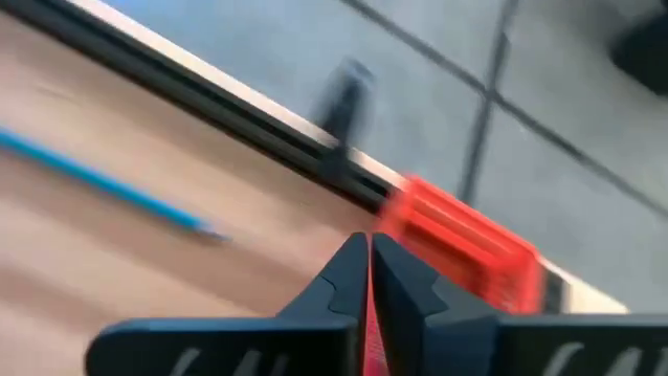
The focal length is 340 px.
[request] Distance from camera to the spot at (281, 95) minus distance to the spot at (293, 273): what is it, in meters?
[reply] 1.040
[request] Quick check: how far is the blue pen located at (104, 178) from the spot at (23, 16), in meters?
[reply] 0.120
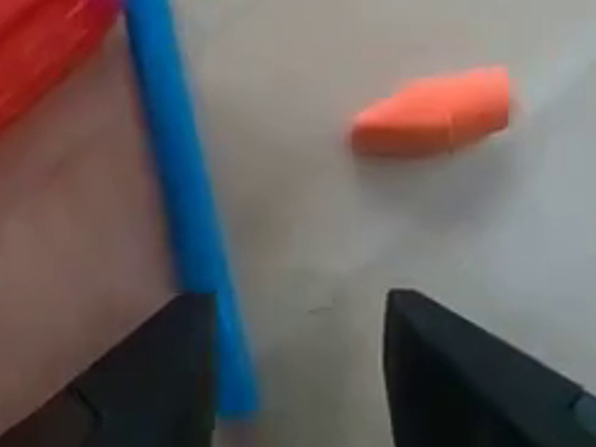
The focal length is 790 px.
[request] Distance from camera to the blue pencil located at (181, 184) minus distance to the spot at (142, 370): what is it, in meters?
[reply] 0.046
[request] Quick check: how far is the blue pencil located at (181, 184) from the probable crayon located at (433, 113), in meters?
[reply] 0.041
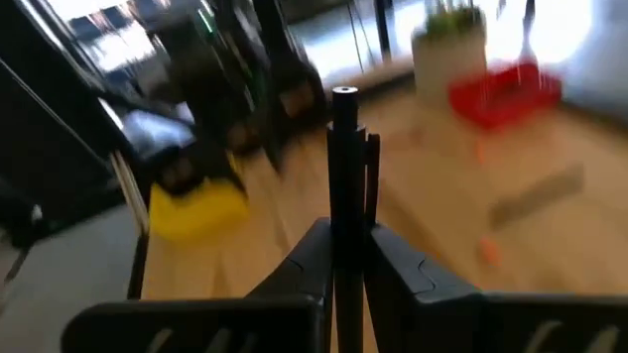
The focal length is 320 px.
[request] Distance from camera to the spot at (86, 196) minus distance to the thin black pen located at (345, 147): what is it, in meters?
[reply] 0.605
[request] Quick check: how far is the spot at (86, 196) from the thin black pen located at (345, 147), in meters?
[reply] 0.783
